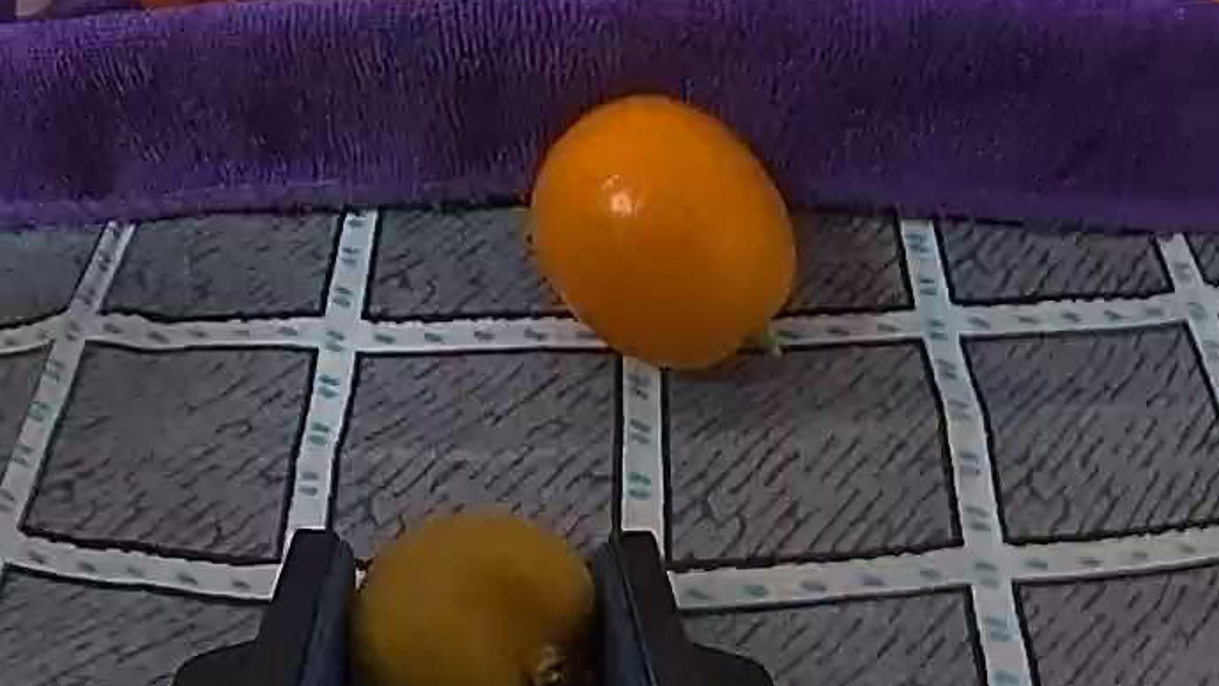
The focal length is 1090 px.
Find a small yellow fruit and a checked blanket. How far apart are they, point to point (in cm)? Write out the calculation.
Small yellow fruit: at (475, 639), depth: about 10.2 cm
Checked blanket: at (1157, 499), depth: about 11.8 cm
Difference across the image: about 8.8 cm
Depth difference = 11.8 - 10.2 = 1.6 cm
Straight-line distance = sqrt(difference across the image^2 + depth difference^2) = sqrt(8.8^2 + 1.6^2) = 8.9 cm
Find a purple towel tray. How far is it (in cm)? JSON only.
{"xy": [805, 133], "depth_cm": 14.2}
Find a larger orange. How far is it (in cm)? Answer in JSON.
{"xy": [666, 228], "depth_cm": 12.9}
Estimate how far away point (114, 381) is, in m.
0.153
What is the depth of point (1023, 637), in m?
0.110
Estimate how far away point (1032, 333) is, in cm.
13.8
